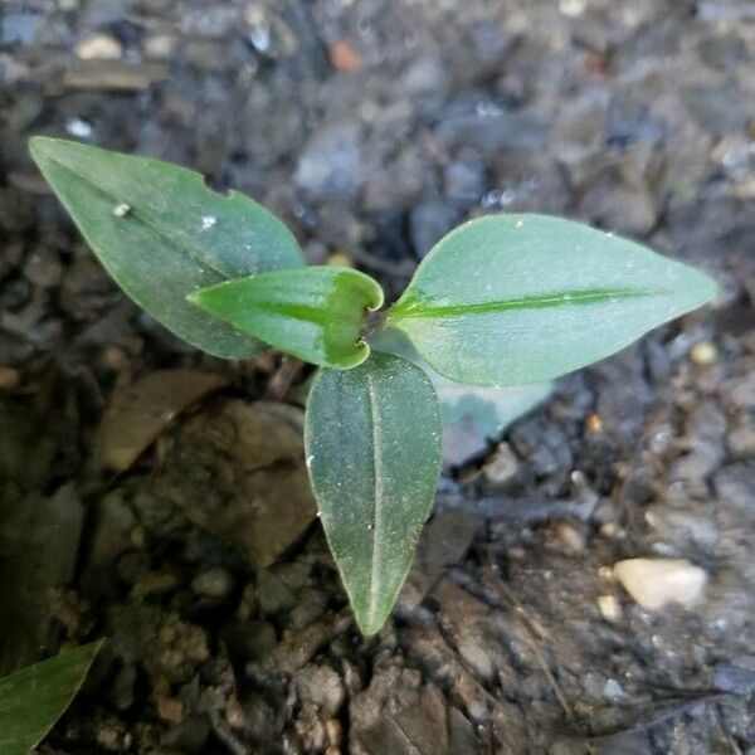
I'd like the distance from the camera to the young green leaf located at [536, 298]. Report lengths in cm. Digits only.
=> 14.6
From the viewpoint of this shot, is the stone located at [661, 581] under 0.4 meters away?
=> Yep.
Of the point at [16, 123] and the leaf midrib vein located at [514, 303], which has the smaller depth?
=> leaf midrib vein located at [514, 303]
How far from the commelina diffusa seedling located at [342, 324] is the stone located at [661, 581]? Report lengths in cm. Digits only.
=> 4.8
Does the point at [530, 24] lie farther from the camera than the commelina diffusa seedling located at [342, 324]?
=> Yep.
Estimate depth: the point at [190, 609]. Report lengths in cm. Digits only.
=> 16.1
